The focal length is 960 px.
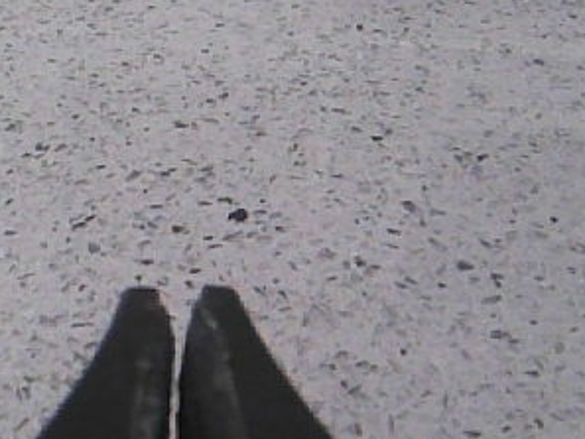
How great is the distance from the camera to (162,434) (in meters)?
0.093

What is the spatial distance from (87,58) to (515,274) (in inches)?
4.32

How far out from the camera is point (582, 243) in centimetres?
19.9

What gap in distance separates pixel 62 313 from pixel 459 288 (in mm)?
73

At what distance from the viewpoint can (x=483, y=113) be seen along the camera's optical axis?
0.228 m

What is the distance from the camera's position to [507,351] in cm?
17.7

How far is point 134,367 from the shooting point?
9.2cm

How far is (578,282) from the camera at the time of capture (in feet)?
0.629

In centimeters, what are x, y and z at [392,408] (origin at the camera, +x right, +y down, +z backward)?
(1.6, 3.0, -16.6)

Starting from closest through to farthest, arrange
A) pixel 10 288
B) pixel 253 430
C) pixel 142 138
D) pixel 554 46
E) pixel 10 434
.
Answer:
pixel 253 430 < pixel 10 434 < pixel 10 288 < pixel 142 138 < pixel 554 46

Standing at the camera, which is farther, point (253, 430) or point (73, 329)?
point (73, 329)

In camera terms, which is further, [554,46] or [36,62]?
[554,46]

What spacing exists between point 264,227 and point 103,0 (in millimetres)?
93

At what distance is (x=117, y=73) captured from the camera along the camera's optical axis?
0.225 m

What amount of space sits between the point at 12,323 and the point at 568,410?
0.306ft

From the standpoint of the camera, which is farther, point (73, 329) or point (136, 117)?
point (136, 117)

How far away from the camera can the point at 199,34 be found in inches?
9.49

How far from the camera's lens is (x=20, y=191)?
0.192m

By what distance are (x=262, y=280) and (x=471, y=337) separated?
0.038m

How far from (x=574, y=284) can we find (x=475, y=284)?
0.018 metres

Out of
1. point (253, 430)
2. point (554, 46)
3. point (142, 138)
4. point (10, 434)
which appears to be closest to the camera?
point (253, 430)

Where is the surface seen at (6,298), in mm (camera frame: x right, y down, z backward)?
(-51, 14, -172)

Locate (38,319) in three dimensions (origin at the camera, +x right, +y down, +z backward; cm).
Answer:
(-4.4, 1.8, -16.9)
